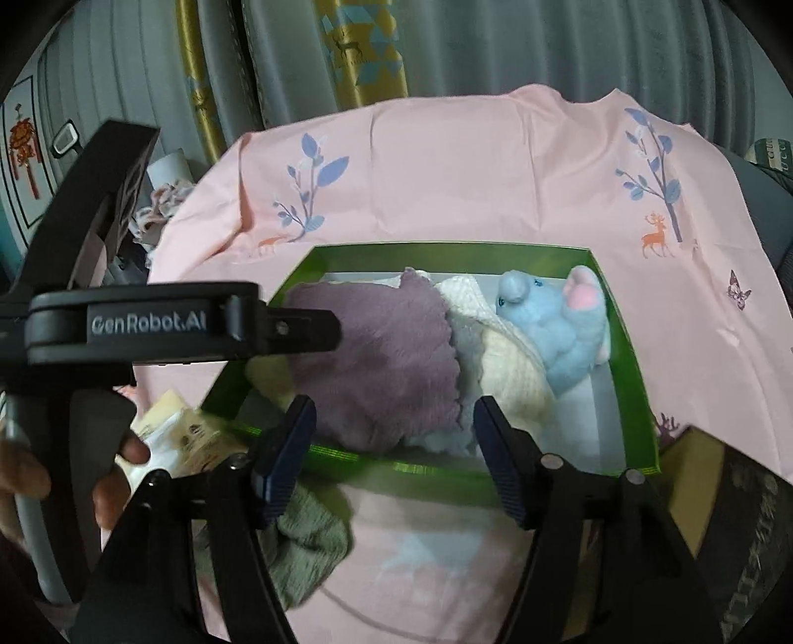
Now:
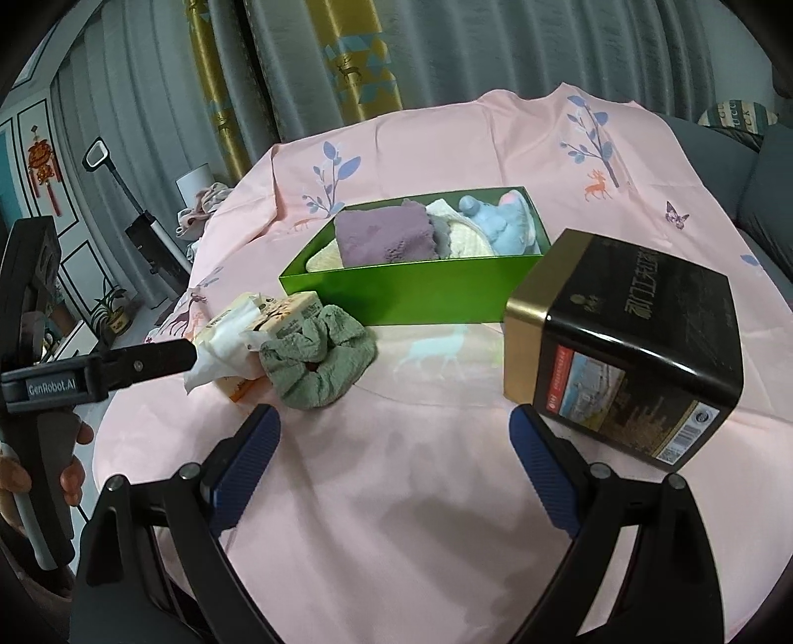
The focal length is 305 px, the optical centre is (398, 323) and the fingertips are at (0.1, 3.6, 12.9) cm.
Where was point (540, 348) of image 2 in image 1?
out of view
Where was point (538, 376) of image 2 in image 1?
out of view
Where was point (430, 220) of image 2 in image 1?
[452, 330]
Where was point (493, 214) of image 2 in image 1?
[555, 315]
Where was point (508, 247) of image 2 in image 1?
[570, 377]
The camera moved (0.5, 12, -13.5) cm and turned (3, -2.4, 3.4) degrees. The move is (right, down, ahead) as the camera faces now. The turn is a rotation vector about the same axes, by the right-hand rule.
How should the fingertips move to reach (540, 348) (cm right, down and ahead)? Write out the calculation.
Match in image 1: out of view, so can't triangulate
Estimated depth ~ 15.2 cm
Right of the camera ~ 7.7 cm
Down from the camera ~ 1.3 cm
Offset = (right, down, depth) - fingertips = (7.7, 1.3, 15.2) - (0.1, 3.6, 12.9) = (7.6, -2.3, 2.3) cm
Would closing now pinch that exact spot? no
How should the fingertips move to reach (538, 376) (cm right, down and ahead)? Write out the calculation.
Match in image 1: out of view, so can't triangulate
Estimated depth ~ 16.6 cm
Right of the camera ~ 8.4 cm
Down from the camera ~ 3.1 cm
Offset = (right, down, depth) - fingertips = (8.4, 3.1, 16.6) - (0.1, 3.6, 12.9) = (8.3, -0.5, 3.7) cm
Would closing now pinch that exact spot? no
